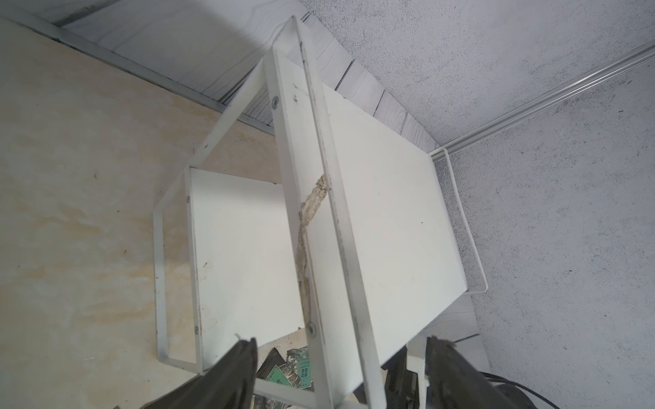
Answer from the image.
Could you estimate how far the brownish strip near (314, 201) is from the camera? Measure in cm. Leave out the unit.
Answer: 13.7
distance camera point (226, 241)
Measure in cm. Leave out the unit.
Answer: 26.3
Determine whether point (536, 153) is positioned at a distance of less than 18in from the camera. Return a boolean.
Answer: False
